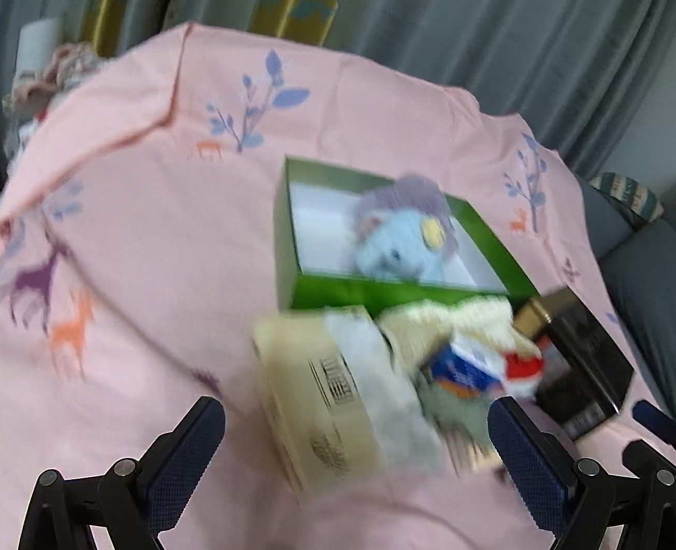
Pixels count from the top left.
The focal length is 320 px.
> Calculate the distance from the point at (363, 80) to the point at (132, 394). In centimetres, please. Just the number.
57.0
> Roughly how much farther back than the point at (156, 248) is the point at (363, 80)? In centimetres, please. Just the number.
22.5
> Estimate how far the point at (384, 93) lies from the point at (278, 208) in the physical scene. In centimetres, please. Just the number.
35.0
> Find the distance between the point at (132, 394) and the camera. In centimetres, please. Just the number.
17.5
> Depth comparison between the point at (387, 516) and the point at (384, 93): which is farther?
point at (384, 93)
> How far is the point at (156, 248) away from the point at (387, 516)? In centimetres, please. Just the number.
30.2
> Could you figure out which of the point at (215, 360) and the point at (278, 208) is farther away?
point at (278, 208)
